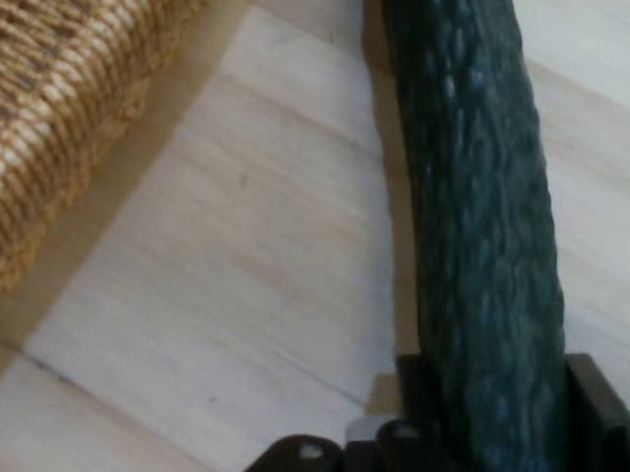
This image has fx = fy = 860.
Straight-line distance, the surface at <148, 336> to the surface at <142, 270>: 0.018 m.
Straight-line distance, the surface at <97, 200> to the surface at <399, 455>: 0.138 m.
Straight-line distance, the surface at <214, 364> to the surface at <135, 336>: 0.022 m.
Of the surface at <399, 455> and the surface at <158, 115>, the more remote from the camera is the surface at <158, 115>.
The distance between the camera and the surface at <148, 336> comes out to 0.221 m.
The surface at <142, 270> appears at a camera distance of 0.228 m.
